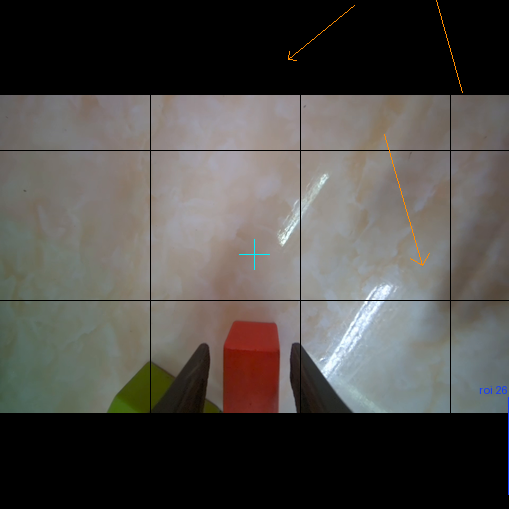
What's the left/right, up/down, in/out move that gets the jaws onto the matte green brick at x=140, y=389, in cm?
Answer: Left 7 cm, down 3 cm and back 0 cm
